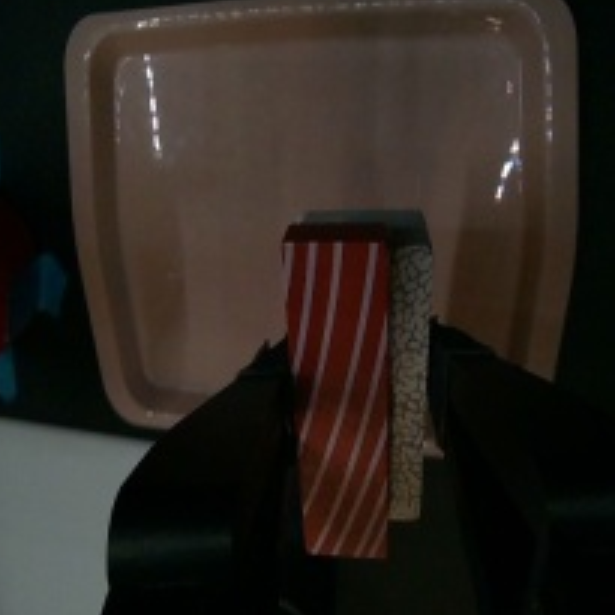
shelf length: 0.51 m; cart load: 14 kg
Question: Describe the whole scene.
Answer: A black gripper holds two block-like pieces, one red with pale curved stripes and one with a speckled, crackled pattern. Behind them is a shiny pinkish tray with rounded corners on a dark surface. A pale surface shows at the lower left, and some red and blue shapes are partly visible at the left edge.

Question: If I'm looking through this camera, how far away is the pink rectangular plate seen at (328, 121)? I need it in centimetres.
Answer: 23.6cm

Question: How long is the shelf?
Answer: The shelf is 0.51 m long.

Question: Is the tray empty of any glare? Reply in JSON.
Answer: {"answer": "no"}

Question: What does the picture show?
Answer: A black gripper holds a red striped piece and a speckled piece in front of a pinkish tray.

